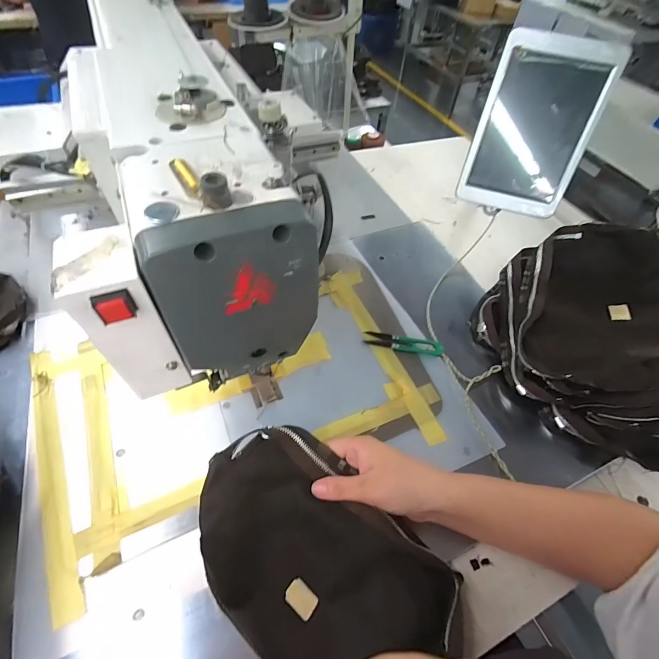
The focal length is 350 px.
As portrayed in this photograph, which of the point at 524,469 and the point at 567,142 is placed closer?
the point at 524,469

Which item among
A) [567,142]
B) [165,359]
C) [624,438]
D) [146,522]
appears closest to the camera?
[165,359]

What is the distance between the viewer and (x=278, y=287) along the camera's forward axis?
0.825ft

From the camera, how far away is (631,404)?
14.56 inches

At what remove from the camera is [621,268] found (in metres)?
0.464

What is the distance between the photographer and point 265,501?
321 millimetres

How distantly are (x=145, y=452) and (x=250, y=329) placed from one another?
21.4 centimetres

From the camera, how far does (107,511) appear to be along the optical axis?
338 mm

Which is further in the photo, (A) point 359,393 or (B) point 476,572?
(A) point 359,393

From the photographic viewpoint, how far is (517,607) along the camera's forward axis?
32.7 cm

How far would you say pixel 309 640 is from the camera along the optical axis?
290mm

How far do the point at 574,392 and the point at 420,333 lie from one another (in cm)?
18.8

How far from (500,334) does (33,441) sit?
56.7 centimetres

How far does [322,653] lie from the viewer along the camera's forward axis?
0.287m

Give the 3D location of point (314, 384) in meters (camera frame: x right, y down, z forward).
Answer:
(-0.019, 0.068, 0.441)

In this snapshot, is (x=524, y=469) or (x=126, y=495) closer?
(x=126, y=495)

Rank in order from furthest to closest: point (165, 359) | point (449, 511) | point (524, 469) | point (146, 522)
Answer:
point (524, 469), point (146, 522), point (449, 511), point (165, 359)

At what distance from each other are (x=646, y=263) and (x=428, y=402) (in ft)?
1.087

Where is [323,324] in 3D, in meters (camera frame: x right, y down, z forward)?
(-0.008, -0.007, 0.493)

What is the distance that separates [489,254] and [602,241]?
0.569ft

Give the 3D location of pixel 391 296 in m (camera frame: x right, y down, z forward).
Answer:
(0.092, -0.049, 0.526)

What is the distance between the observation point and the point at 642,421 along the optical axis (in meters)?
0.376

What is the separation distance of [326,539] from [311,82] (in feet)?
3.316
